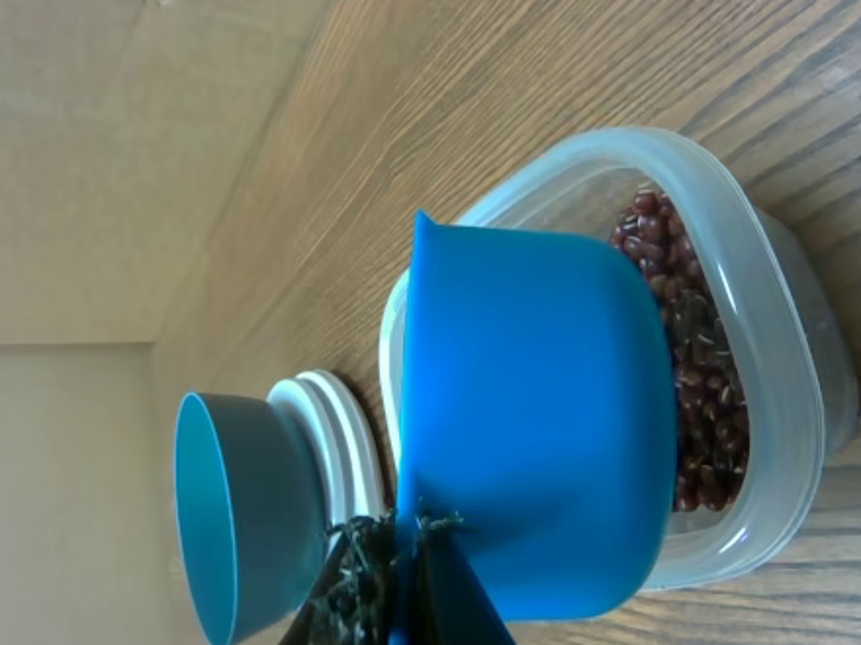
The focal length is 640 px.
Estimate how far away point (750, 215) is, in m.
0.134
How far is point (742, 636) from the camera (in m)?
0.206
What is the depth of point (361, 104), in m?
0.430
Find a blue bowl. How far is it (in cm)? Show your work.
Location: (247, 475)
Edge pixels: (242, 397), (258, 629)
Apparent size = sqrt((258 - 242)^2 + (629 - 397)^2) = 233 px
True size ≈ 14.0 cm
Distance from the camera = focal length * true size / apparent size = 640 * 14.0 / 233 = 38.5 cm
